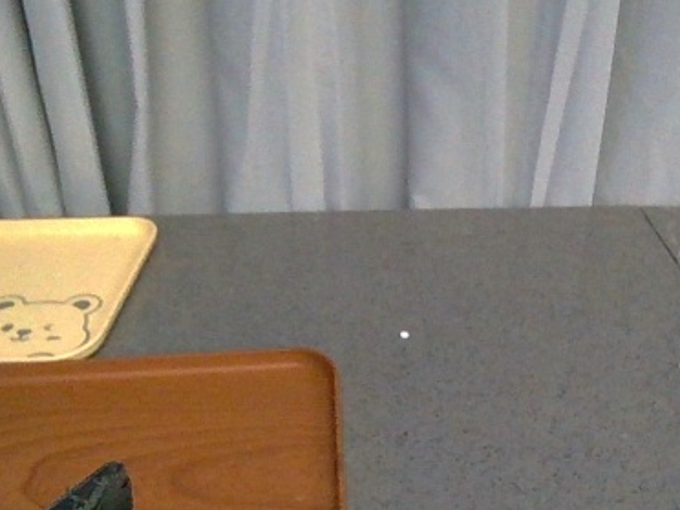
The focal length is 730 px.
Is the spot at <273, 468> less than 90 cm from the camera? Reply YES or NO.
YES.

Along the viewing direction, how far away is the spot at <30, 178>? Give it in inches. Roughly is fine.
29 in.

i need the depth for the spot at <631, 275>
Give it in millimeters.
612 mm.

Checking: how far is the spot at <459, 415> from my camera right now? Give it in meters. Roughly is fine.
0.46 m.

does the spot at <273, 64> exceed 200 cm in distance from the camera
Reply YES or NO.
NO.

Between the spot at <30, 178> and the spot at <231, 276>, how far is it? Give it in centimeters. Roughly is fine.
25 cm.

